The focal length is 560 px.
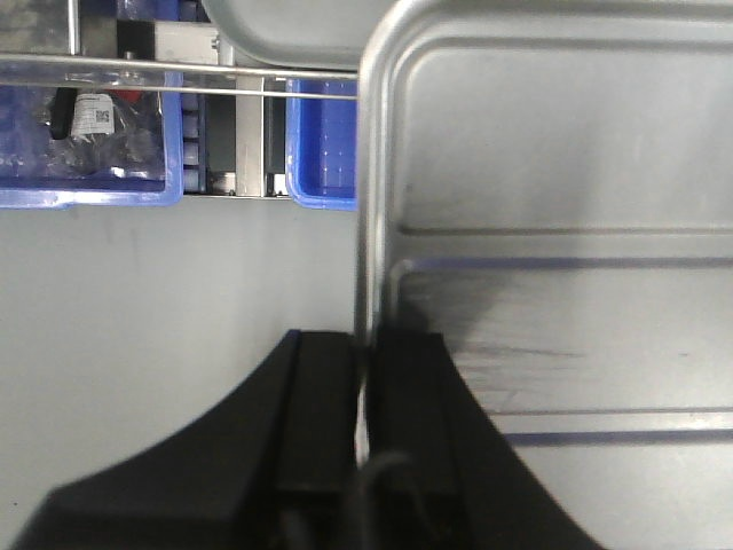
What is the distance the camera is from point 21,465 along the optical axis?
3.036 ft

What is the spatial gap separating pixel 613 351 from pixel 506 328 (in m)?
0.03

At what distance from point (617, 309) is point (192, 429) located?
101 millimetres

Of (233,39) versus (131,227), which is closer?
(233,39)

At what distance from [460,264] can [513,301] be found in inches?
0.63

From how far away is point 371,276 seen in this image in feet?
0.40

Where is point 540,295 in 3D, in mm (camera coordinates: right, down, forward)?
(43, 10, 130)

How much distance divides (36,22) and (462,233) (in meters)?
0.22

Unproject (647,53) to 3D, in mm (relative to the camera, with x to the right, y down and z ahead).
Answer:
(61, -41, 118)

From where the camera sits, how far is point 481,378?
0.442 ft

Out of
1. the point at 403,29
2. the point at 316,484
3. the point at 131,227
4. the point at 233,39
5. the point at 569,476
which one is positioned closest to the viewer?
the point at 316,484

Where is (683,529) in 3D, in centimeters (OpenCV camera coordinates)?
(8.6, 7.3, 14.9)

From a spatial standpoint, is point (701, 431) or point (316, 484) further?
point (701, 431)

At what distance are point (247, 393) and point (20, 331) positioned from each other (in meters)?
0.98

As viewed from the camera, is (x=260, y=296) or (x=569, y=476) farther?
(x=260, y=296)

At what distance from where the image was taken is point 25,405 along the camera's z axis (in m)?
0.92

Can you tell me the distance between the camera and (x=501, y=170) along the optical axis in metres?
0.12

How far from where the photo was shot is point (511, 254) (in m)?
0.13

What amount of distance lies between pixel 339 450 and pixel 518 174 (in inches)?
2.81

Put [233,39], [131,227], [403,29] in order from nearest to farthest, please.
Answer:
1. [403,29]
2. [233,39]
3. [131,227]

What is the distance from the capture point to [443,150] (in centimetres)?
11.9

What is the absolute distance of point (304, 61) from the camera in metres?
0.24

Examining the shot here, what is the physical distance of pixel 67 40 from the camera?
0.811 ft
